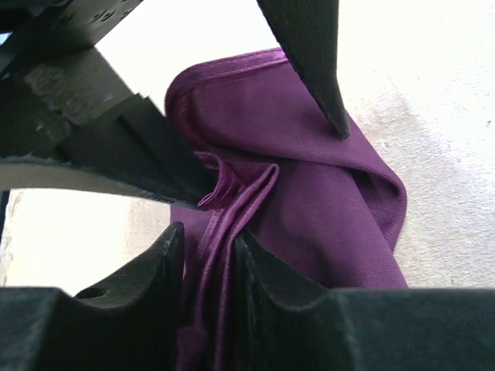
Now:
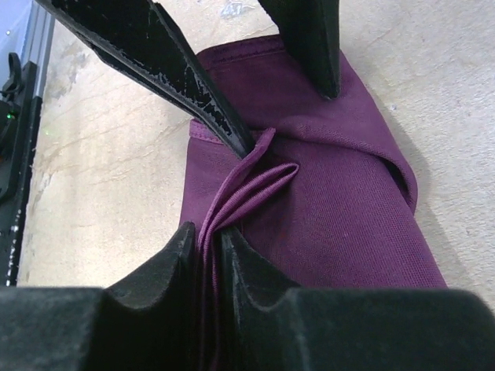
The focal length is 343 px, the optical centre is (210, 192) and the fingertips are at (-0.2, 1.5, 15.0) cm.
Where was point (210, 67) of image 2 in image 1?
[197, 82]
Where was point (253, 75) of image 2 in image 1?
[242, 91]
